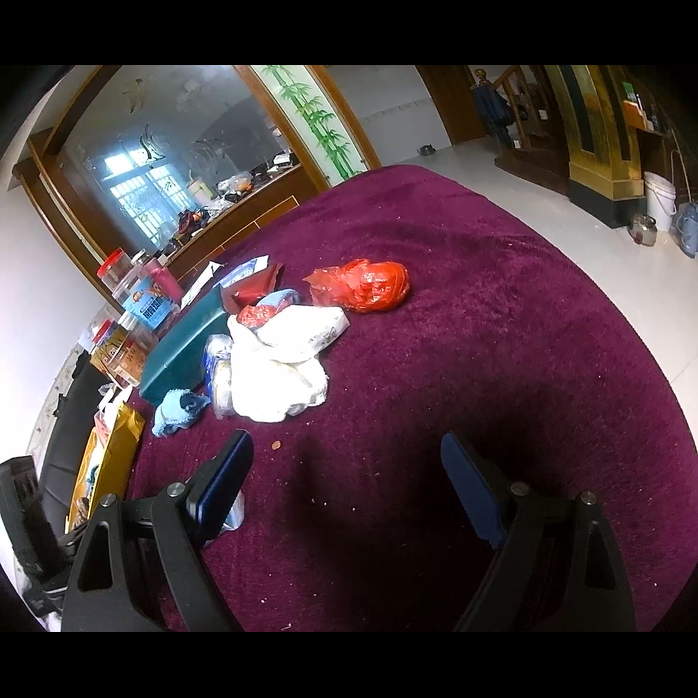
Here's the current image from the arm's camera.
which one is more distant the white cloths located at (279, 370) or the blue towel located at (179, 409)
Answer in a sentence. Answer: The blue towel is deeper.
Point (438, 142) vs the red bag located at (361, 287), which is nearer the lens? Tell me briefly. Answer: Should be the red bag located at (361, 287).
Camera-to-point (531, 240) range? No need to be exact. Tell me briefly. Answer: About 165 millimetres from the camera.
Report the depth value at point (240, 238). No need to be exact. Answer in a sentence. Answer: I'd say 1057 millimetres.
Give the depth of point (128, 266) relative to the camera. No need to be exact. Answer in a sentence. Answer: Point (128, 266) sits about 418 millimetres away.
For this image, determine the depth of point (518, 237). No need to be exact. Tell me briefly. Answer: Estimated at 174 millimetres.
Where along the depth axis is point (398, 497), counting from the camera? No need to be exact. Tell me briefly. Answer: Roughly 113 millimetres.
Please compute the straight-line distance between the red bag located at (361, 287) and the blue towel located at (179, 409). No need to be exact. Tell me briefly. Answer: Straight line: 192 millimetres.
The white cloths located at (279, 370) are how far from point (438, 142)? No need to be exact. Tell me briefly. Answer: 4603 millimetres or so.
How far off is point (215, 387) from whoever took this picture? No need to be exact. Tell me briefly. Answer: Depth: 187 millimetres.
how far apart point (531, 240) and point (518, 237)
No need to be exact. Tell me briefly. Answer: 12 millimetres
